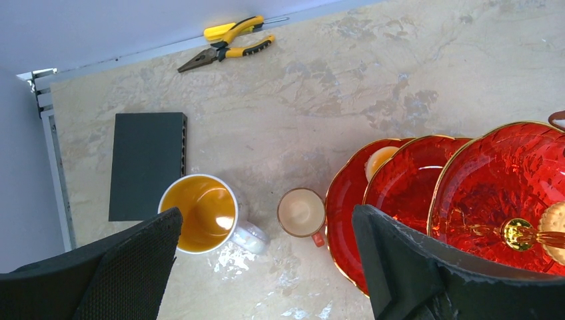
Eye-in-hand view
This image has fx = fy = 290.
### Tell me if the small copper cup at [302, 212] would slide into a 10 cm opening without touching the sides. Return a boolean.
true

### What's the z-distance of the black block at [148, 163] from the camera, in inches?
Roughly 16.3 in from the viewpoint.

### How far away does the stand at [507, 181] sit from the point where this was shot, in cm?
Close to 20.9 cm.

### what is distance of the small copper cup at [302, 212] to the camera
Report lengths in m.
Depth: 0.391 m.

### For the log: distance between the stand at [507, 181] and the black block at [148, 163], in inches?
My estimate is 16.4 in.

